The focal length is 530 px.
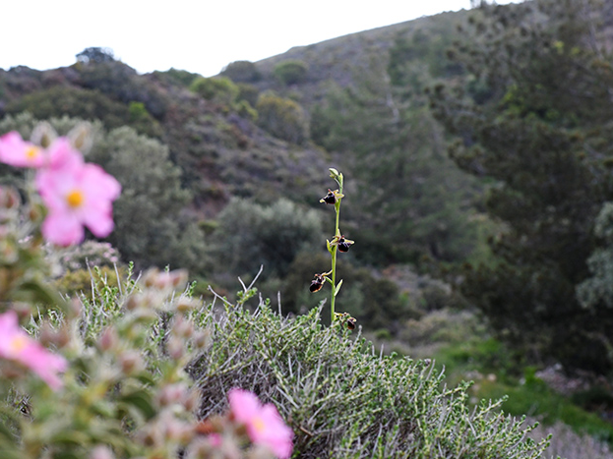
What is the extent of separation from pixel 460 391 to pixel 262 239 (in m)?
12.5

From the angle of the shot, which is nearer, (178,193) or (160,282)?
(160,282)

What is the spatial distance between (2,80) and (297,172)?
14.4m

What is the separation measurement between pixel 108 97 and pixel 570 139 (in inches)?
855

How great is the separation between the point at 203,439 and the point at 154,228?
13649mm

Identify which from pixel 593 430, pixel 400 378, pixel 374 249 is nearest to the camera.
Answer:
pixel 400 378

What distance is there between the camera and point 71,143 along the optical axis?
2.34 ft

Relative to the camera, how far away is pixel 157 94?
26589 mm

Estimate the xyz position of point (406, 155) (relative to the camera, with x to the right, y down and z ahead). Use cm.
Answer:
(392, -289, 2094)

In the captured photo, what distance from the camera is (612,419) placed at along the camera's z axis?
7.64m

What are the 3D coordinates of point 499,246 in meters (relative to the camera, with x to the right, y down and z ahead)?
(3.20, 0.28, 8.93)

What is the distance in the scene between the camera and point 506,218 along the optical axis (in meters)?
8.68

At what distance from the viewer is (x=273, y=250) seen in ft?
46.6

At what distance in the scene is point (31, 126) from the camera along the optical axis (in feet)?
53.1

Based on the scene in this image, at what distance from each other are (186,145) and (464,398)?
2455 cm

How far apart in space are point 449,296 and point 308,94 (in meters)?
35.8

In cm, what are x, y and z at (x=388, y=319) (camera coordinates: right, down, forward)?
(189, 210, 1239)

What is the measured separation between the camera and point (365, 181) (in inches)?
862

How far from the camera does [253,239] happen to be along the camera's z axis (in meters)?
14.0

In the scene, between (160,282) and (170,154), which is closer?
(160,282)

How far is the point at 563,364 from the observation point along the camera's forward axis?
8202mm

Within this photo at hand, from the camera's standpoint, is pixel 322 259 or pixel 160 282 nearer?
pixel 160 282

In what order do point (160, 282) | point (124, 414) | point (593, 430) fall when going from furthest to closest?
point (593, 430) → point (124, 414) → point (160, 282)
